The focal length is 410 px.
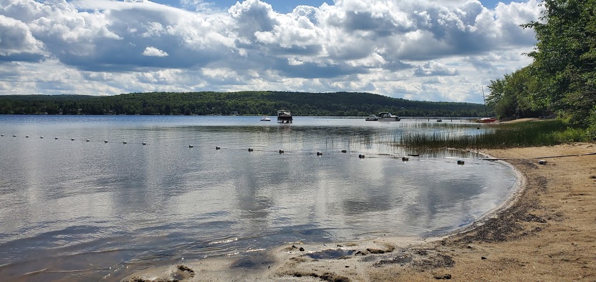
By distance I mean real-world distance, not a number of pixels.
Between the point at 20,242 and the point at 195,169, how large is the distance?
14.1 metres

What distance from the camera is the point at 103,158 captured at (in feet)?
101

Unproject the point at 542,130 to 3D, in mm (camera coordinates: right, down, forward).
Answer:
(24021, -1057, 40656)

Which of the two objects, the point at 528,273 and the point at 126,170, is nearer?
the point at 528,273

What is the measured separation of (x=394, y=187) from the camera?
1855 centimetres

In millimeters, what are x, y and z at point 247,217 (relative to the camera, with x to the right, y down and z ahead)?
(-1617, 2412, 13156)

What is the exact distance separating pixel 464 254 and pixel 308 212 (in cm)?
603

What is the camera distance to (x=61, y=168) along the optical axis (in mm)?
25078

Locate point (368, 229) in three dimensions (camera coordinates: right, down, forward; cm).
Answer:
(195, 247, 1152)

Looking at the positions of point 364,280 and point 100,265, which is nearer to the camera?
point 364,280

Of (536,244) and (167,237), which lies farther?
(167,237)

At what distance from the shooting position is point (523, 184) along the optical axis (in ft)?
58.5

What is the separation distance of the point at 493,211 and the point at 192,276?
973 centimetres

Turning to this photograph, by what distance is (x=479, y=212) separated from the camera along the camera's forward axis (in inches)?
530

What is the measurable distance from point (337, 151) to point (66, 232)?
2651 centimetres

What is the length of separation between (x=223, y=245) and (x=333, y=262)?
3.11 metres

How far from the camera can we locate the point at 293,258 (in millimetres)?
8867

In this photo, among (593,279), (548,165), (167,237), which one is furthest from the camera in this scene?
(548,165)

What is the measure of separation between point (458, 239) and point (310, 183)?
34.1ft

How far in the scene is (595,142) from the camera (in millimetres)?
27656

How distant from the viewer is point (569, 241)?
868 centimetres

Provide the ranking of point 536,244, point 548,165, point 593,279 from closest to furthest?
point 593,279
point 536,244
point 548,165

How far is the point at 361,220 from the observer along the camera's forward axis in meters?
12.6
